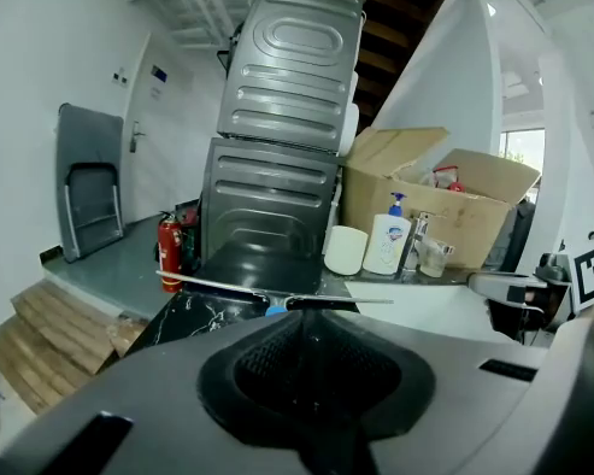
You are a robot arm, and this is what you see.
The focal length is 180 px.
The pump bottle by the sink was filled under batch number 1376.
Question: i need the depth for the spot at pixel 147,263
[inches] Answer in JSON.
Answer: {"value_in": 48.8}

Question: Is the spot at pixel 400,97 nearer to the camera than the squeegee at 277,300, or the other way round? Answer in JSON.
Answer: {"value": "squeegee at 277,300"}

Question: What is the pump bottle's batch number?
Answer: The pump bottle's batch number is 1376.

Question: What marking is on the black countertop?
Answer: It has thin white veins, like marble.

Question: Tell me the distance from the viewpoint to the spot at pixel 259,118. [inches] Answer in JSON.
Answer: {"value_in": 23.5}

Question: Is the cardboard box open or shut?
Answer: The cardboard box is open, with its flaps spread out.

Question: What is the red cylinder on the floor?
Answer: A fire extinguisher

